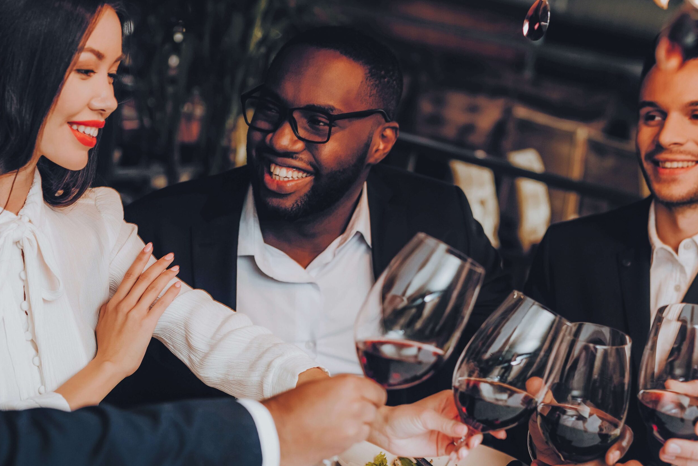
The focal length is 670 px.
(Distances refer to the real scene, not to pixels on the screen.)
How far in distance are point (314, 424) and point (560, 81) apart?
538 centimetres

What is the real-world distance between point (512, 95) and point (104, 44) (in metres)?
4.86

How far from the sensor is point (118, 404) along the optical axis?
1636 millimetres

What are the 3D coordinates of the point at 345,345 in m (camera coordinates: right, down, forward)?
(-0.01, 0.31, 1.84)

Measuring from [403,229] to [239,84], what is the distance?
1.34 m

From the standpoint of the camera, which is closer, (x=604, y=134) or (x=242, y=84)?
(x=242, y=84)

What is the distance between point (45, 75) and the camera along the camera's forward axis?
1100mm

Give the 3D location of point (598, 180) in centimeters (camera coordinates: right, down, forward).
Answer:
(187, -39, 500)

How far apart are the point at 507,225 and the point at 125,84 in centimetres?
257

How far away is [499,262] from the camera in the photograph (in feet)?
6.72

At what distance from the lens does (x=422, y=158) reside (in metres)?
4.37

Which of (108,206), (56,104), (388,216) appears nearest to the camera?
(56,104)

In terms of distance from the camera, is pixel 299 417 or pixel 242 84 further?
pixel 242 84

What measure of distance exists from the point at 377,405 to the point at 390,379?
0.04 metres

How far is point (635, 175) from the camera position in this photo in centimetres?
497

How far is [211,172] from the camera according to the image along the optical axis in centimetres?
306

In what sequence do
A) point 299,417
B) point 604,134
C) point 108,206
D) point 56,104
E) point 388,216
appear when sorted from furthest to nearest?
point 604,134, point 388,216, point 108,206, point 56,104, point 299,417

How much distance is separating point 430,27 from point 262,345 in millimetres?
4876

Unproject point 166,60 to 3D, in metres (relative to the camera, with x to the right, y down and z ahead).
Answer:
(-0.76, -0.72, 2.81)

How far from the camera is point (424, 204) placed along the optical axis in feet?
6.54

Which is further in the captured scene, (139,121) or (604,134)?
(604,134)

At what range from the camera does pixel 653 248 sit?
174cm

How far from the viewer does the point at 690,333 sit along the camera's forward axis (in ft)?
3.31
